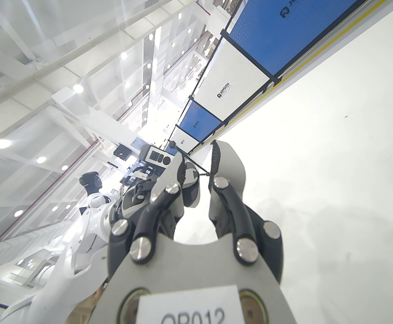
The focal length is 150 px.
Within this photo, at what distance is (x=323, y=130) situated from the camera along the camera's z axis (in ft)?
0.718

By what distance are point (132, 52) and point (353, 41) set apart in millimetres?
7370

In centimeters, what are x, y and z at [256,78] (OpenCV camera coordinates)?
(92.9, -122.6, 222.6)

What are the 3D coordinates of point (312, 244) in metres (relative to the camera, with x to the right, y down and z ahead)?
(0.123, 0.097, 0.149)

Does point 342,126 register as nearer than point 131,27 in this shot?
Yes

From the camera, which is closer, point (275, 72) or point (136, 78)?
point (275, 72)

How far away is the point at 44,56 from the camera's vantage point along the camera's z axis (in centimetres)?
375.7

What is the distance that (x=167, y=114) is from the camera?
21.601 feet

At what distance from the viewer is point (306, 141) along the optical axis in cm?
23.5

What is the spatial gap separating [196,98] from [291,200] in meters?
3.122

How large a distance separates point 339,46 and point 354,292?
2071mm

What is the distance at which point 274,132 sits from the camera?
0.324 m

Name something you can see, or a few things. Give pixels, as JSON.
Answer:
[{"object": "thin black zip tie", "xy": [196, 164]}]

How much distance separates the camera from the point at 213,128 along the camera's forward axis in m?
3.548

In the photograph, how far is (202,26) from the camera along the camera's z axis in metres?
6.878

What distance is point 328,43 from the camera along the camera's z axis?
1.494 metres

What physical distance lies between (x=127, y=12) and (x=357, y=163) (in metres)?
7.692
